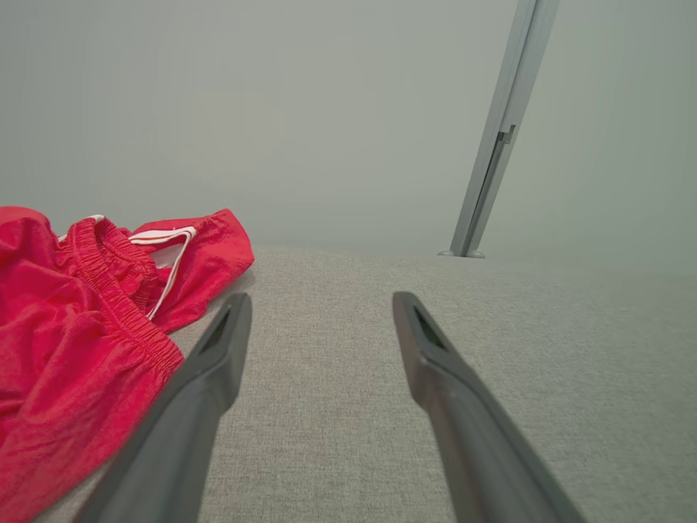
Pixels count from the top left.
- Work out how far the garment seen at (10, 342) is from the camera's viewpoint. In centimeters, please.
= 17.5
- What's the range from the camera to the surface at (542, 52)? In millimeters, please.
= 634
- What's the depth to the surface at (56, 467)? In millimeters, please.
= 155
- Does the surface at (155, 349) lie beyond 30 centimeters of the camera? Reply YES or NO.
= NO
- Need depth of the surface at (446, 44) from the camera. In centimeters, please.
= 61.1
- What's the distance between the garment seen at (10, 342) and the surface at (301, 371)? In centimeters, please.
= 17.1
